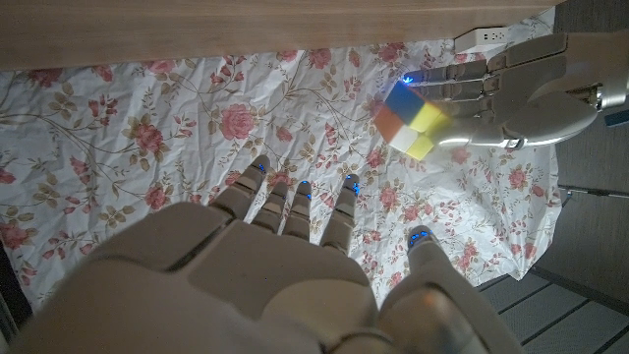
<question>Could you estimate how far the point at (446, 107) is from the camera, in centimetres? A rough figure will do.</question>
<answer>27 cm</answer>
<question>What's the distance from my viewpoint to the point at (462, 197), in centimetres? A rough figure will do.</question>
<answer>73 cm</answer>
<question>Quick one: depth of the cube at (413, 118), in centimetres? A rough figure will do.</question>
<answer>21 cm</answer>
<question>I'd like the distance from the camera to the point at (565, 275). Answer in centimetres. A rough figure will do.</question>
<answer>154 cm</answer>
